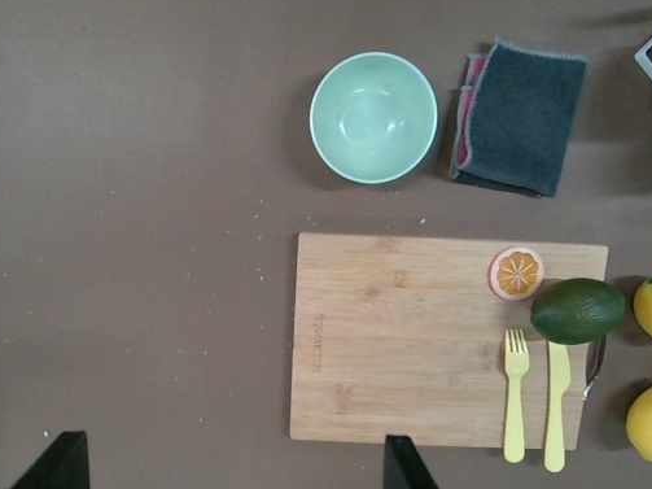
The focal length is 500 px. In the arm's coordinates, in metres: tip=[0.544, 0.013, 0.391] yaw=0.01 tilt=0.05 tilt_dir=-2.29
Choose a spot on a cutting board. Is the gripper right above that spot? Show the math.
Cutting board: at (402, 323)
Going straight down, the gripper lands at: (273, 263)
Gap right in the picture: about 0.139 m
Gap up in the picture: about -0.065 m
Picture right, in the arm's axes = (cos(yaw), sin(yaw)) = (cos(0.01), sin(0.01)) = (1.000, 0.010)
Picture up, in the arm's axes = (-sin(yaw), cos(yaw)) = (-0.010, 1.000)
Move = gap right * picture right + gap up * picture up = 0.139 * (1.000, 0.010) + (-0.065) * (-0.010, 1.000) = (0.140, -0.064) m
Goal = tip + move = (0.544, 0.013) + (0.140, -0.064) = (0.684, -0.051) m
Length of the move = sqrt(0.140^2 + (-0.064)^2) = 0.154 m
Lined up (within 0.02 m)? 0.154 >= 0.02, so no
